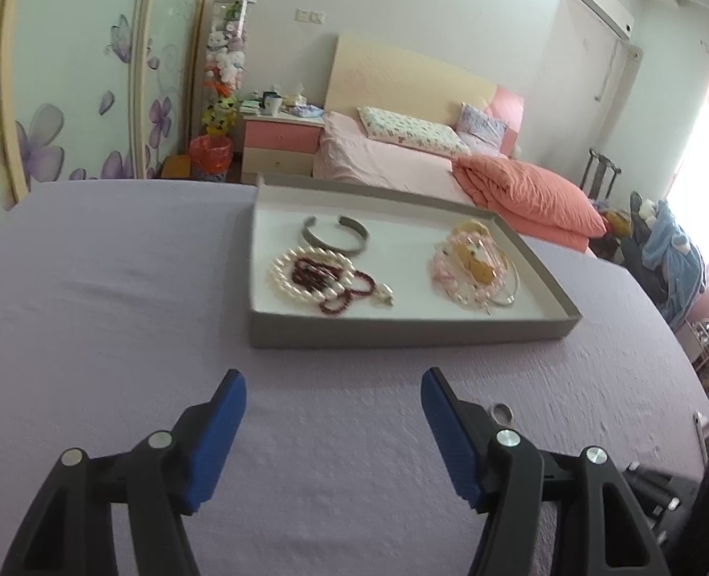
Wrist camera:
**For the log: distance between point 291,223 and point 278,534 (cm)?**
27.7 centimetres

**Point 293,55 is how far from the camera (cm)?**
166.1 centimetres

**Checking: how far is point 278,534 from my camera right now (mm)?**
128 millimetres

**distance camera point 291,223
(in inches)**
12.8 inches

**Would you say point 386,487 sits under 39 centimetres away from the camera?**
yes

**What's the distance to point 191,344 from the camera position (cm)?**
19.8 centimetres

